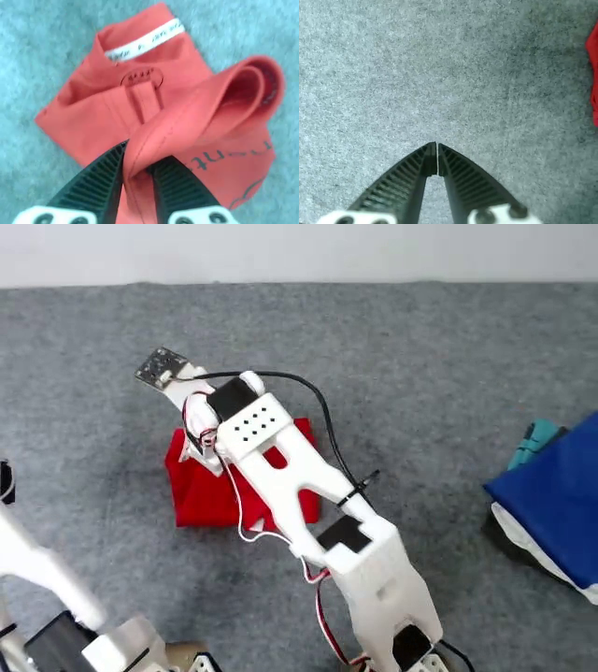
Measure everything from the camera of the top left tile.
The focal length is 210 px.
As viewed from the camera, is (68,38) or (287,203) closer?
(68,38)

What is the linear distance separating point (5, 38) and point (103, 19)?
0.080 meters

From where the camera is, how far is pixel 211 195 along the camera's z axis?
0.087 metres

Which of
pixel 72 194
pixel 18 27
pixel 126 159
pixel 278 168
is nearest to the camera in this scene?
pixel 72 194

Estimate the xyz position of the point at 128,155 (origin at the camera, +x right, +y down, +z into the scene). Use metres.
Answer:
(-0.014, 0.023, 0.112)

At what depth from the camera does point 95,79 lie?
169mm

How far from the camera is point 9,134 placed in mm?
182

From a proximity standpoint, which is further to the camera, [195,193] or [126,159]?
[126,159]

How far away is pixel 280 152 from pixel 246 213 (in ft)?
0.228

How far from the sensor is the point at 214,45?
17.7cm

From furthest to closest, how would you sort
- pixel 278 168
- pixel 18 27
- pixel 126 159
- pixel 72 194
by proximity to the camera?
1. pixel 278 168
2. pixel 18 27
3. pixel 126 159
4. pixel 72 194

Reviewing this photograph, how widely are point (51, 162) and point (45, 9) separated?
0.420 ft

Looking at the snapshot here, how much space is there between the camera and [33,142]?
184mm

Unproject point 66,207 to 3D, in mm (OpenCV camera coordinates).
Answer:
(-32, 35, 78)

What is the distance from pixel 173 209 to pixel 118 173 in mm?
34

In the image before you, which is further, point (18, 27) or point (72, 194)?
point (18, 27)

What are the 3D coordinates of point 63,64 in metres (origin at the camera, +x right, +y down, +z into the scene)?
(-0.074, -0.039, 0.173)

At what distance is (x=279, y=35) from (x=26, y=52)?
20.9cm

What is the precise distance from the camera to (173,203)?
84mm

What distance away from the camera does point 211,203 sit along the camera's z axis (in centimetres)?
8.2

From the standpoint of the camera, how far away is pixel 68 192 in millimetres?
85

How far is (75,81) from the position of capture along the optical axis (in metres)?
0.169

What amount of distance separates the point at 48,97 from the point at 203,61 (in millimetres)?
133
